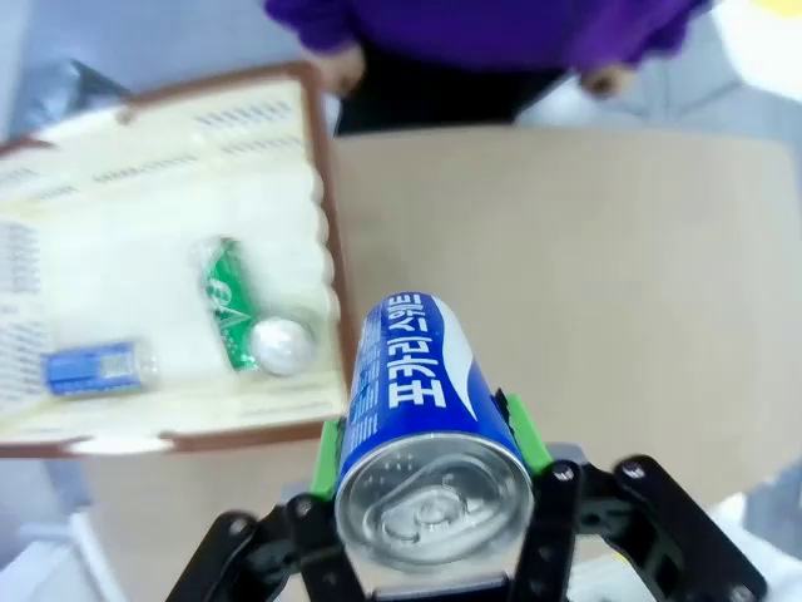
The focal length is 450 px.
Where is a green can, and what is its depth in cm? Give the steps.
Location: (234, 310)
Edges: (210, 309), (252, 298)
Size in the image = √((252 − 210)² + (309 − 298)²) = 43 px
Physical size ≈ 4.3 cm
Distance from the camera = focal length × physical size / size in the image = 450 × 4.3 / 43 = 45.0 cm
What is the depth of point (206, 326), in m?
0.468
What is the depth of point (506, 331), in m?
0.522
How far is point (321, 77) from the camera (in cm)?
27.6
